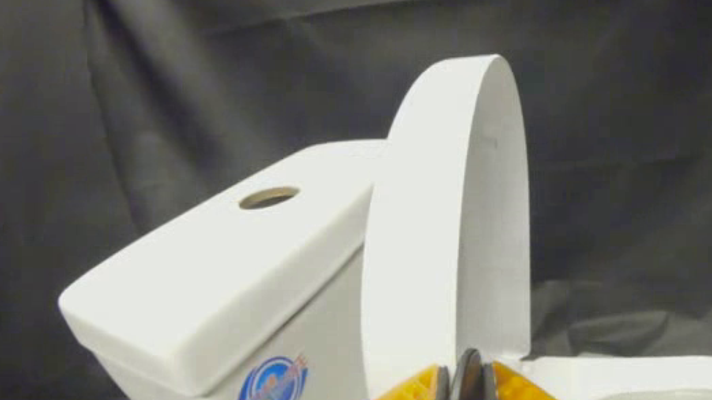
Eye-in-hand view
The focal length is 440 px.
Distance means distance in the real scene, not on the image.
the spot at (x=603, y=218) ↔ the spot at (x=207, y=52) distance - 99.3 centimetres.
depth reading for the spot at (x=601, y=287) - 92.8 centimetres.
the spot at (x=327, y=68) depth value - 86.8 centimetres.
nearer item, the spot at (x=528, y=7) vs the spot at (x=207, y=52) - The spot at (x=528, y=7).
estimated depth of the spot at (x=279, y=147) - 98.3 centimetres.
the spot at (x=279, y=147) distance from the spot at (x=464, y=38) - 48.2 centimetres.
